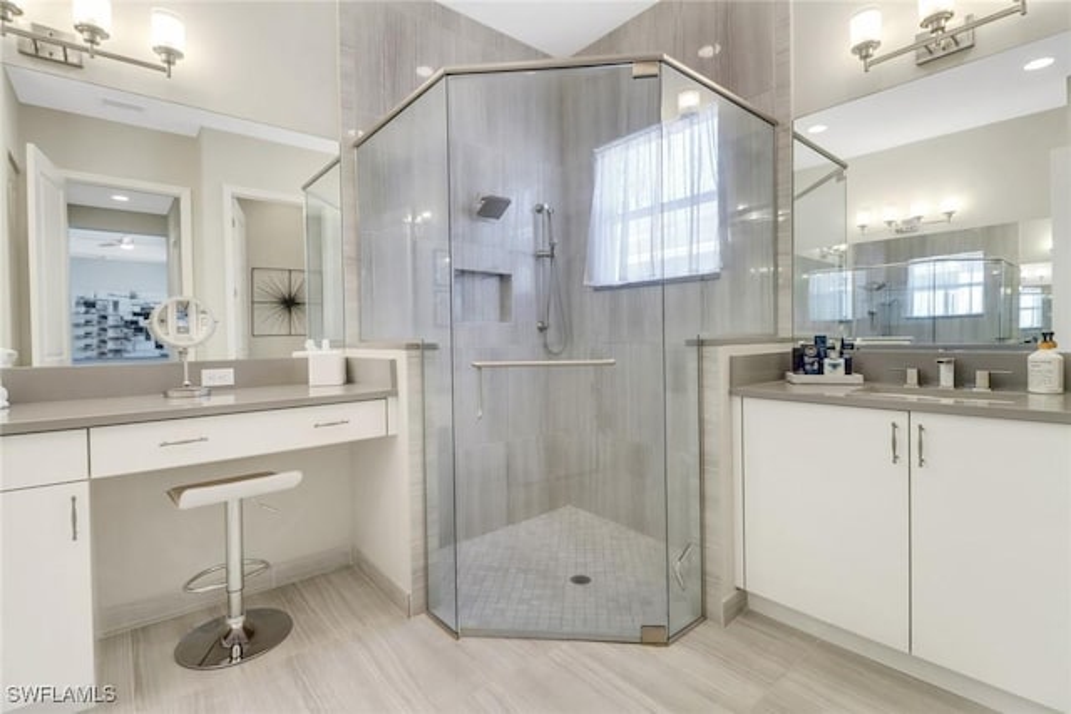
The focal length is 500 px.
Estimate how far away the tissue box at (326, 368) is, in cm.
219.9
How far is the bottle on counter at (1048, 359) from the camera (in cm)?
162.0
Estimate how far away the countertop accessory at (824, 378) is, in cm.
203.7
